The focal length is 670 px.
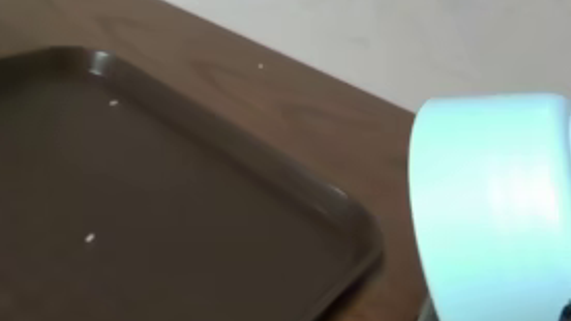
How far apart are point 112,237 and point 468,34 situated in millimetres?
372

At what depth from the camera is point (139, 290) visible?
13.50 inches

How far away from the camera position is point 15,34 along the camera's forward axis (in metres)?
0.546

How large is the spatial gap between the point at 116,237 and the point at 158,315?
0.196 feet

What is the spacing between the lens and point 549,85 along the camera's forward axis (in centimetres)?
58.4

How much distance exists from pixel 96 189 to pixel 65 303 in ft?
0.315

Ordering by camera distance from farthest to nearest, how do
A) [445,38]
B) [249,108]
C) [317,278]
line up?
[445,38], [249,108], [317,278]

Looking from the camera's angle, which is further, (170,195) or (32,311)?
(170,195)

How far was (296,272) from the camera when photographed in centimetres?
39.2

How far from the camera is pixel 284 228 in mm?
425

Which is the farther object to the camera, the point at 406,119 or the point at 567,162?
the point at 406,119

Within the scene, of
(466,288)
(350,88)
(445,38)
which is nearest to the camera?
(466,288)

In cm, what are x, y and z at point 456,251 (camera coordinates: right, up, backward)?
(5.3, -2.8, -22.2)

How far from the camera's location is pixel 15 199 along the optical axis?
0.369m

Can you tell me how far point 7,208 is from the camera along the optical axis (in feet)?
1.188

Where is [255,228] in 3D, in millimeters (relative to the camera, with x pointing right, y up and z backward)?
(-20, -41, -416)

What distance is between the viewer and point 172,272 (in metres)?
0.361

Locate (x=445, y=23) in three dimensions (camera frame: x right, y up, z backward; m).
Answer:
(0.138, 0.120, -0.600)

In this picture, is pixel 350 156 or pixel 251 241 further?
pixel 350 156

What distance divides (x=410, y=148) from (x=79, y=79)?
336mm

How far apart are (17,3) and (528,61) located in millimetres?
458

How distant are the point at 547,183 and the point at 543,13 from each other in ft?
1.279

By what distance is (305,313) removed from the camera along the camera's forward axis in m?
0.360
